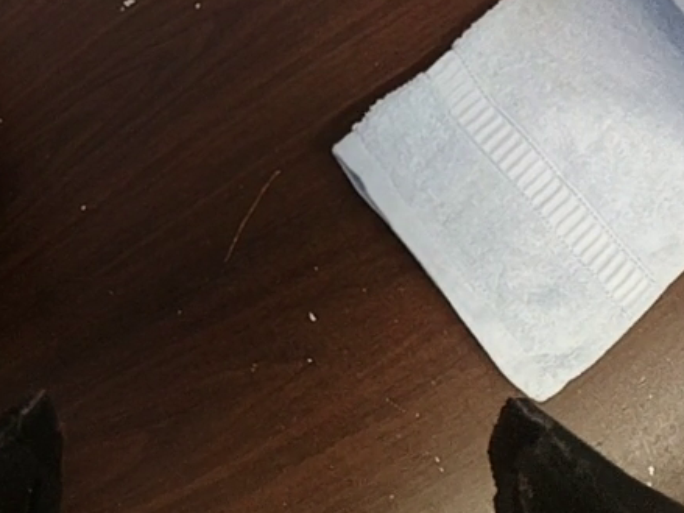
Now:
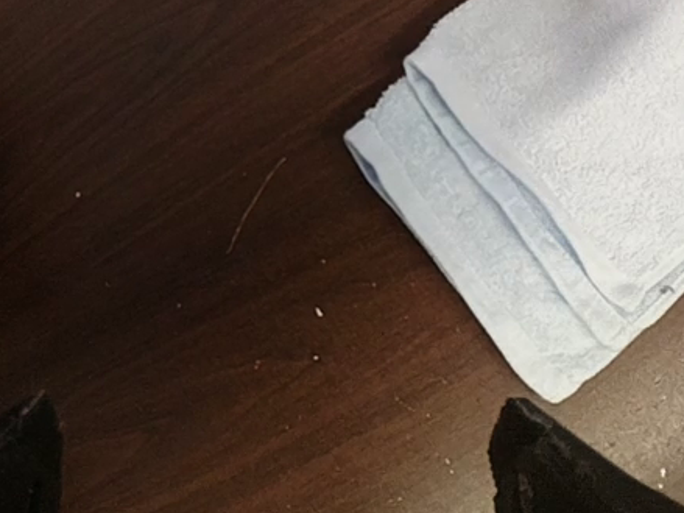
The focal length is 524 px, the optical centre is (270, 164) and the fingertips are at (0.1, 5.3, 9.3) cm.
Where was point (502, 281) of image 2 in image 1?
[487, 284]
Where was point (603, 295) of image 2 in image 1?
[587, 296]
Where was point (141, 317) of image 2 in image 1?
[143, 323]
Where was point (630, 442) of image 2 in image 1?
[617, 440]
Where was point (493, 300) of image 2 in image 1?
[478, 302]
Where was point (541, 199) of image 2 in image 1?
[527, 205]
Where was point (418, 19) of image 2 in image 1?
[405, 36]
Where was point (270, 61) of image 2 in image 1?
[265, 78]
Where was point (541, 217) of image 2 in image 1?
[526, 222]
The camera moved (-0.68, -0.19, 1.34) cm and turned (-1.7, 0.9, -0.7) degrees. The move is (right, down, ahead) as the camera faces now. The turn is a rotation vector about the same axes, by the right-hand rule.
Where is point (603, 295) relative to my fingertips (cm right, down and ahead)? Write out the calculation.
Same point in image 1: (587, 296)
Lens distortion: too large to triangulate
Depth ~ 19.7 cm
Right of the camera ~ 14.9 cm
Down from the camera ~ 5.9 cm
From the fingertips = (right, down, depth) - fingertips = (14.9, 5.9, 19.7) - (0.1, 5.3, 9.3) = (14.8, 0.6, 10.4) cm
Between the fingers? no
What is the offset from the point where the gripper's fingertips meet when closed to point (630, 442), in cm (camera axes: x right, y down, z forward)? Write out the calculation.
Same point in image 1: (617, 440)
Lens distortion: too large to triangulate
Depth ~ 18.1 cm
Right of the camera ~ 16.7 cm
Down from the camera ~ 12.9 cm
From the fingertips = (right, down, depth) - fingertips = (16.7, 12.9, 18.1) - (0.1, 5.3, 9.3) = (16.6, 7.6, 8.8) cm
Between the fingers? no
